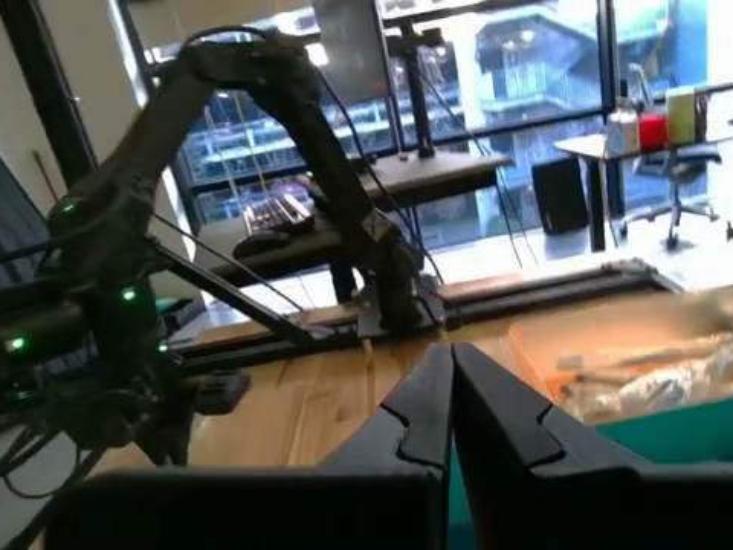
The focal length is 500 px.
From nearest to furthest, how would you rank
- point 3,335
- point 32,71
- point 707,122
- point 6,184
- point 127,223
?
1. point 3,335
2. point 127,223
3. point 32,71
4. point 707,122
5. point 6,184

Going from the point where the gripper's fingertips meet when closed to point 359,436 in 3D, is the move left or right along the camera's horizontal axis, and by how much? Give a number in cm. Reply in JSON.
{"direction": "left", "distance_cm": 2.1}

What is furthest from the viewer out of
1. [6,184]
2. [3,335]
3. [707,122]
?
[6,184]

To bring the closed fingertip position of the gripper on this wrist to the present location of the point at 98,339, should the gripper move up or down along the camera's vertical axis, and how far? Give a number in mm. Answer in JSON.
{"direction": "down", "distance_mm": 37}

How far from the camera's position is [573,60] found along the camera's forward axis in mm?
3292

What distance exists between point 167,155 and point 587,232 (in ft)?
11.133

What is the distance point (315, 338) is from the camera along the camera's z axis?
0.713 m

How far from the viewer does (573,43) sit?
3.258 meters

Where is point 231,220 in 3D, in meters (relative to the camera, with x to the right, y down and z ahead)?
(-0.395, -0.160, 1.499)

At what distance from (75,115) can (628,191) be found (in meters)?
3.651

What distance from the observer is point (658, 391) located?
16.32 inches

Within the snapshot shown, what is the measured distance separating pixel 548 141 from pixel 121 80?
289.6cm

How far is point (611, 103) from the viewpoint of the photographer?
3.347 metres

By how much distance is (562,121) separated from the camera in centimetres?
341.8

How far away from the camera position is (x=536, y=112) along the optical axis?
11.216 ft

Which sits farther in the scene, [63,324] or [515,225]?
[515,225]

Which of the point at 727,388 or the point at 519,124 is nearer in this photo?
the point at 727,388

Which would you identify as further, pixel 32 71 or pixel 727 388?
pixel 32 71

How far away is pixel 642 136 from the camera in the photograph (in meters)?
2.063

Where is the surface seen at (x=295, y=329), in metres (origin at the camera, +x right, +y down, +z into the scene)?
(-0.099, 0.077, 0.712)

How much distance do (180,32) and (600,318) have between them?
352.3cm

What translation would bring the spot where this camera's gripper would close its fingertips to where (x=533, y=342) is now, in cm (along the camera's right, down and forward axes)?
(16.3, 5.6, 41.7)

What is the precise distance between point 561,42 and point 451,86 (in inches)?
31.58

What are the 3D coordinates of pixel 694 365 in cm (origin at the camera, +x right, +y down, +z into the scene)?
(30.9, 8.6, 43.6)

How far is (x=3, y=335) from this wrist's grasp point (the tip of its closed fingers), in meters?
0.404

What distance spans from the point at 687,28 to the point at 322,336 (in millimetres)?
3780

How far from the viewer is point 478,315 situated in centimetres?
70.0
